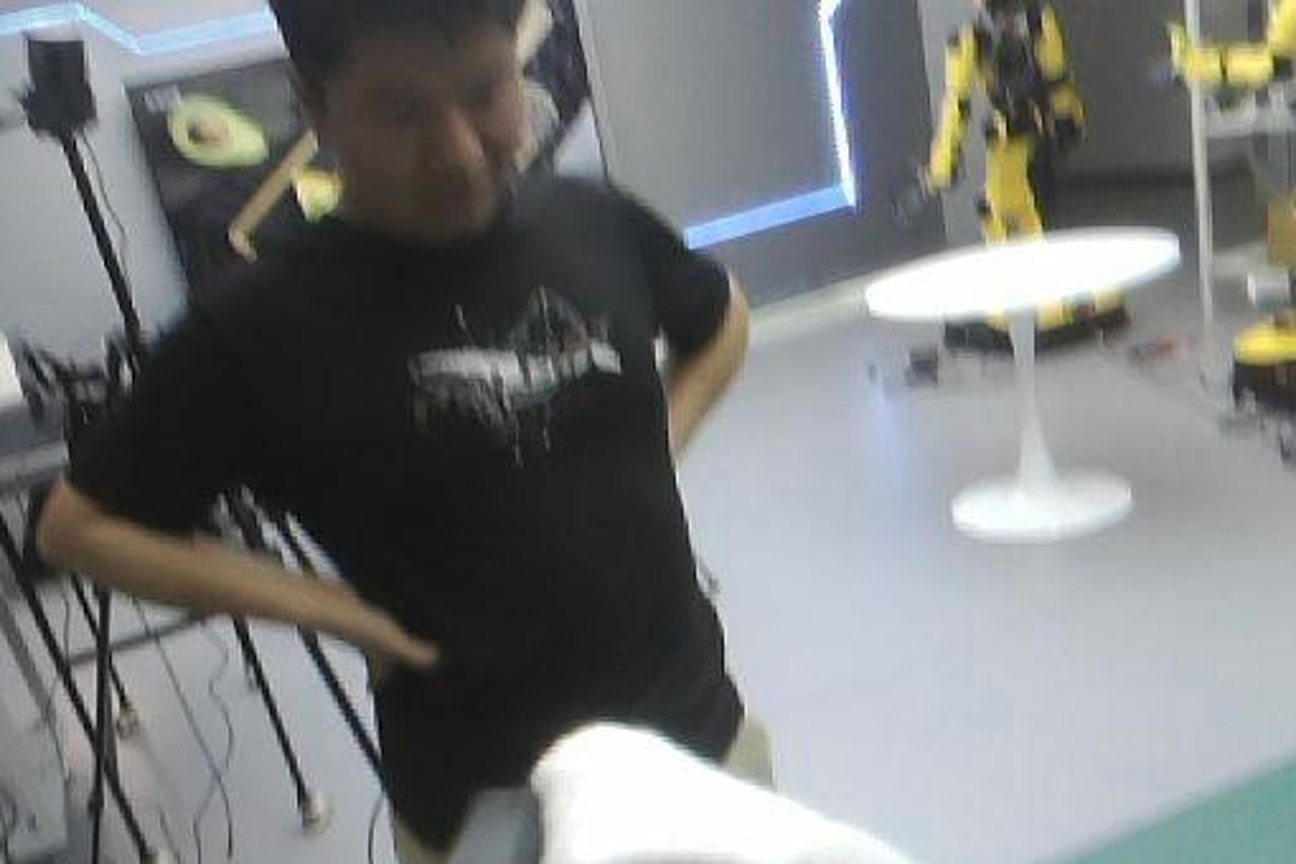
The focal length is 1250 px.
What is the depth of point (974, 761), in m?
2.371
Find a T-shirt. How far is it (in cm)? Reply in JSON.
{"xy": [451, 407], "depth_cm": 96.2}
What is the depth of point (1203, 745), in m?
2.261
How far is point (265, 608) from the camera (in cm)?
103.3
